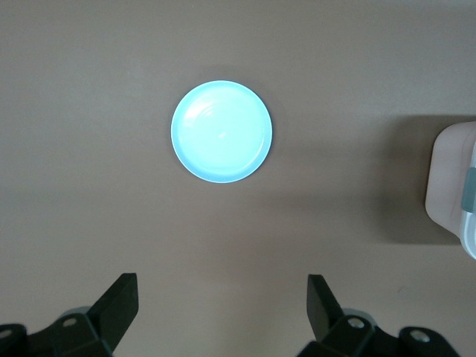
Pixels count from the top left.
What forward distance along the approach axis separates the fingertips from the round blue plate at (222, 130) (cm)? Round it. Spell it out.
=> Thirty-nine centimetres.
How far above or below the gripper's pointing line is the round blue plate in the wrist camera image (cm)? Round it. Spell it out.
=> Up by twelve centimetres.
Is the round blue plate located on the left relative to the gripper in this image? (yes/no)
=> Yes.
